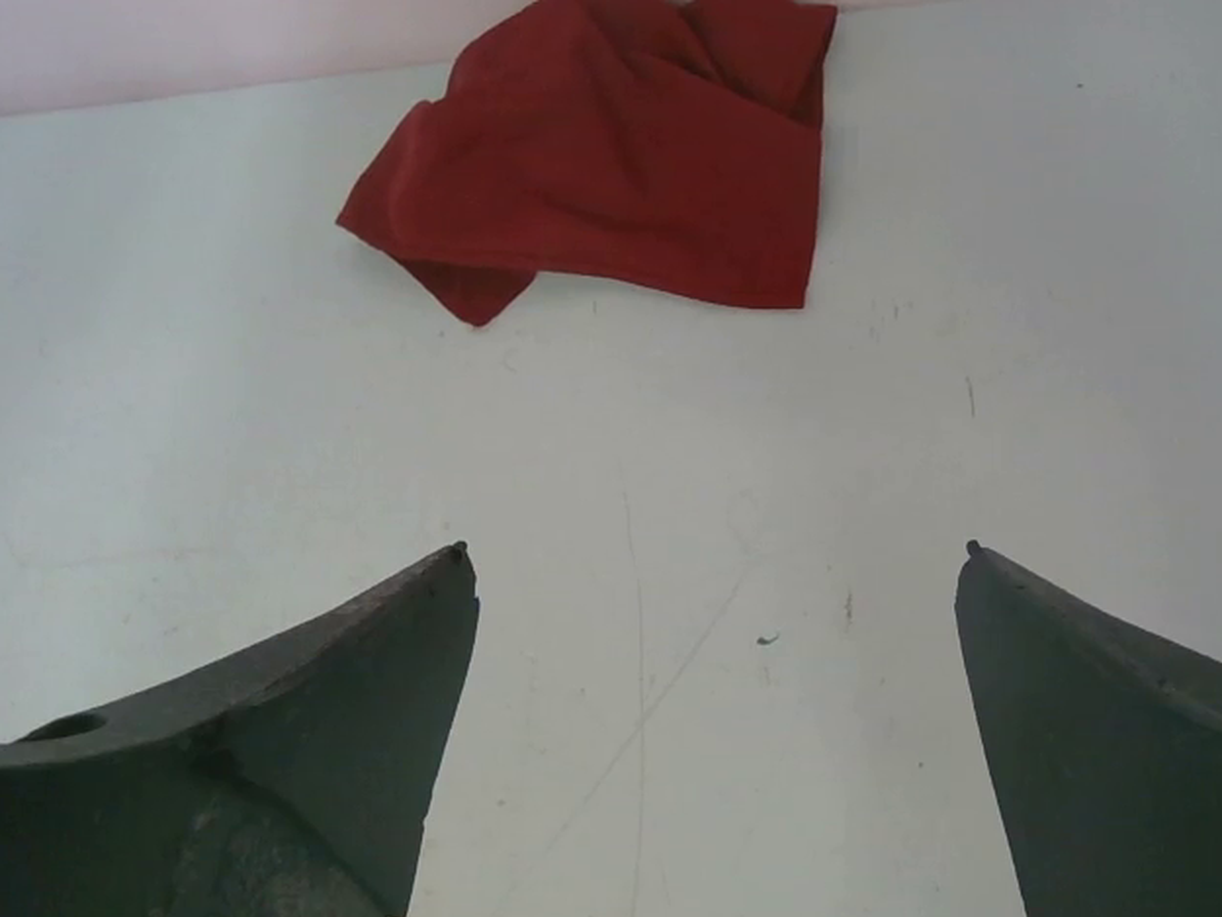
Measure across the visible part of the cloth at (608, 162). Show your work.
Physical size ≈ 29.8 cm
Endpoints: (374, 162), (820, 162)
Apparent size = 820 − 374 = 446 px
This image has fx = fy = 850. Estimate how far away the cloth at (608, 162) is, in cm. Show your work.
Distance from the camera = focal length × physical size ÷ apparent size = 850 × 29.8 ÷ 446 = 56.8 cm
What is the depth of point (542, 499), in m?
0.498
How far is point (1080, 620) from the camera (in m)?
0.109
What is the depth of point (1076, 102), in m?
0.544
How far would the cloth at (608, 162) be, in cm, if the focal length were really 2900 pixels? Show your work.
Distance from the camera = focal length × physical size ÷ apparent size = 2900 × 29.8 ÷ 446 = 193.8 cm
